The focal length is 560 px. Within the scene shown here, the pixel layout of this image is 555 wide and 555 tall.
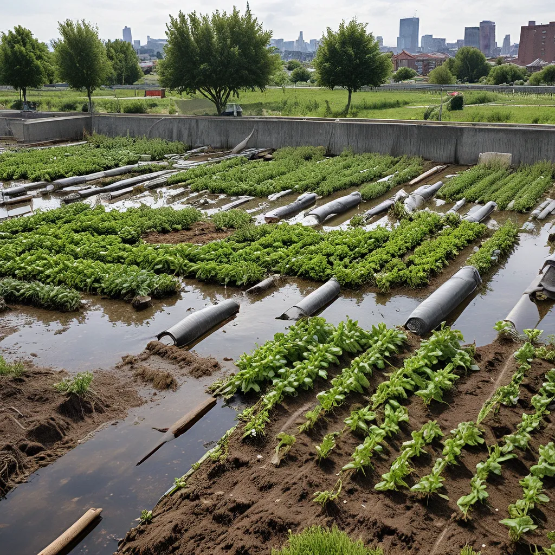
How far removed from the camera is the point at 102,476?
6.12 metres

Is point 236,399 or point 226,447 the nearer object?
point 226,447

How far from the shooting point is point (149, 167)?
869 inches

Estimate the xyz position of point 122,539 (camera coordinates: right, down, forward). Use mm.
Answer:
(-1480, 2492, 5312)

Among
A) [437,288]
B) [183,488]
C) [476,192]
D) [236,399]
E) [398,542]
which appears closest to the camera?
[398,542]

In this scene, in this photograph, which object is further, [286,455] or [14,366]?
[14,366]

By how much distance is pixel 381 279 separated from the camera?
1077 centimetres

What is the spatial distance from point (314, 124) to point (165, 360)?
678 inches

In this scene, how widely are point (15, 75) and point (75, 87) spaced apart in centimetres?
632

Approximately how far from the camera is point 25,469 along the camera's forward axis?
6.20 m

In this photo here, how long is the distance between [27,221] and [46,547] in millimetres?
11128

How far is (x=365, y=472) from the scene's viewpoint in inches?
220

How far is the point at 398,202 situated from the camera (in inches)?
605

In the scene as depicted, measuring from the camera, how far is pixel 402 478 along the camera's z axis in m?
5.50

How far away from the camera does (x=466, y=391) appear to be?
716 cm

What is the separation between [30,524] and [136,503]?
1024 millimetres

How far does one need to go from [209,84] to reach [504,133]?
15192 mm

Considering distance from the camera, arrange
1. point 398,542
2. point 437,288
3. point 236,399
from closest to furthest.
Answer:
1. point 398,542
2. point 236,399
3. point 437,288

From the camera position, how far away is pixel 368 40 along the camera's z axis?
29.3 meters

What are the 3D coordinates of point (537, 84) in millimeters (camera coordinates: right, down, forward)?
(24994, -18544, 53500)

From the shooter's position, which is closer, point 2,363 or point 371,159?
point 2,363

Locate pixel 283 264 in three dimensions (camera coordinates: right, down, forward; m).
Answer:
(0.13, -0.28, 11.67)

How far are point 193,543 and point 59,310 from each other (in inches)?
261
